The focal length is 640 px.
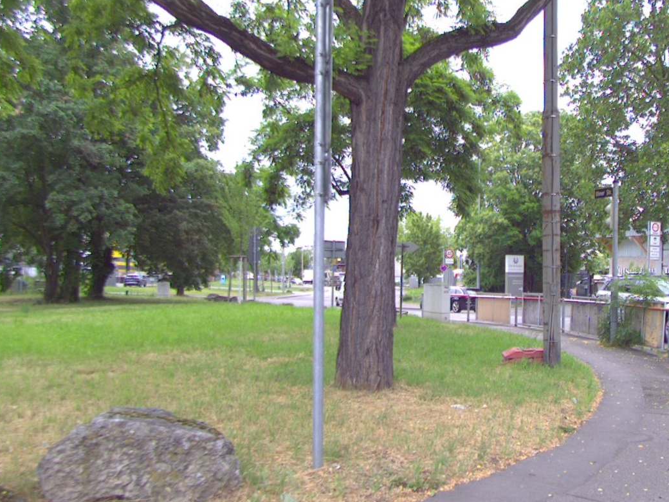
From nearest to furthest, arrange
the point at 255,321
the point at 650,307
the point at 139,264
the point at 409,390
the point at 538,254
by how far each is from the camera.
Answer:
the point at 409,390 < the point at 650,307 < the point at 255,321 < the point at 139,264 < the point at 538,254

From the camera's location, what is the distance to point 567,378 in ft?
27.6

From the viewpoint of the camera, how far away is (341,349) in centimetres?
768

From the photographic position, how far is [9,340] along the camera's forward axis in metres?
12.0

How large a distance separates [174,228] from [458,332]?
19.9 m

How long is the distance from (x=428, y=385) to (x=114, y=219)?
19949 mm

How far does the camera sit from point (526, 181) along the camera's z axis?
138 feet

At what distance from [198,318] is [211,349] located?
6.50 metres

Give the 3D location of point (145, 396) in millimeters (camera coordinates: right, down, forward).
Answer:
(-1955, 1466, 6901)

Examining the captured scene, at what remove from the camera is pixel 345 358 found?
759 cm

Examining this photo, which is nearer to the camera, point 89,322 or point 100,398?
point 100,398

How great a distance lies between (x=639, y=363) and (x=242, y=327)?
8.88 meters

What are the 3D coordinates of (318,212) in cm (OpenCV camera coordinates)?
(-10, -26, 468)

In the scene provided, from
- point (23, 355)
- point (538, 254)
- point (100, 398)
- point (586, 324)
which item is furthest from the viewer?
point (538, 254)

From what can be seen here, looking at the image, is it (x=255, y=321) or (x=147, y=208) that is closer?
(x=255, y=321)

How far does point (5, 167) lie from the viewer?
82.5 feet

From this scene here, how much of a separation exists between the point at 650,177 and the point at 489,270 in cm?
1633

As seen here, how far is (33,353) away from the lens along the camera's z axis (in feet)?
33.1

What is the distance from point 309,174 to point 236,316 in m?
5.61

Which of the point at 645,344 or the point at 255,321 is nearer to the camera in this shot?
the point at 645,344

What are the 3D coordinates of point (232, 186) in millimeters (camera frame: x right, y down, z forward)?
(-4388, -2710, 29300)

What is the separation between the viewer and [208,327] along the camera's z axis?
595 inches

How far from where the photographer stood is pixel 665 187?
2735 centimetres
